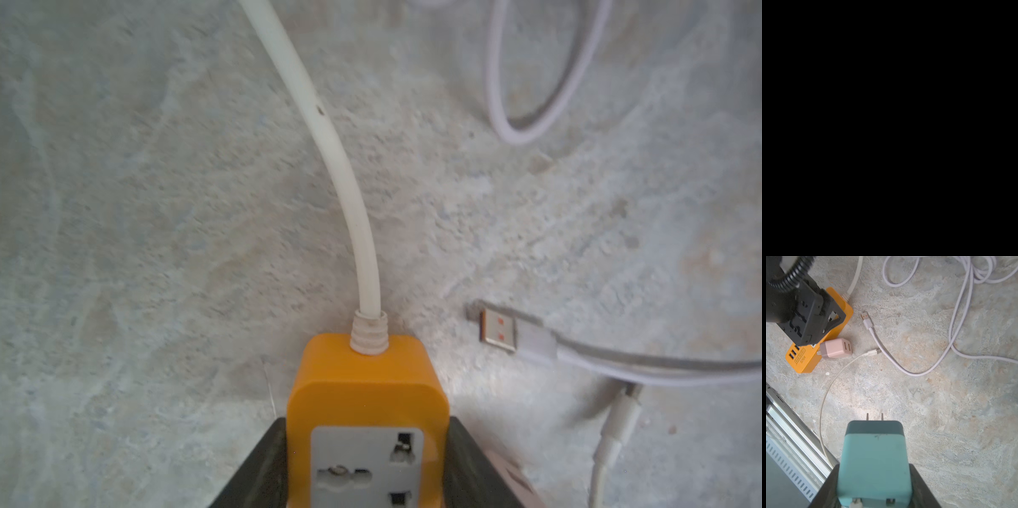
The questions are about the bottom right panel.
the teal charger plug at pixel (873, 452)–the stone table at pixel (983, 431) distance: 25.1 cm
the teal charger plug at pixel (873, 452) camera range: 8.1 cm
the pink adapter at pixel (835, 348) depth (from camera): 25.3 cm
